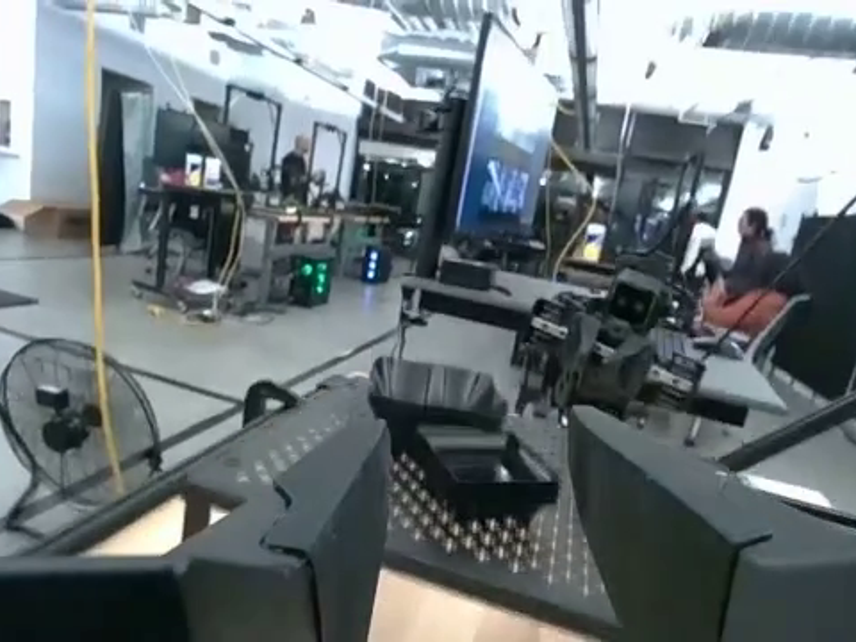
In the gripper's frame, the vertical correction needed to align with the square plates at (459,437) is 5 in down.
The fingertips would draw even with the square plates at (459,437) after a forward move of 8 in.
